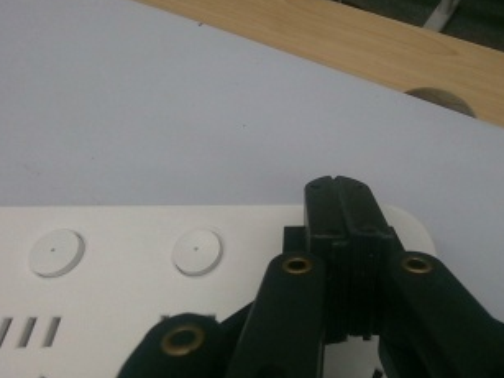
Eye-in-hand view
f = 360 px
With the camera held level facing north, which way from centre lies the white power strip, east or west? west
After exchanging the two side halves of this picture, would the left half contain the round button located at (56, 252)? no
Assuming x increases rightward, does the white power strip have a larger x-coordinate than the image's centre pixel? no
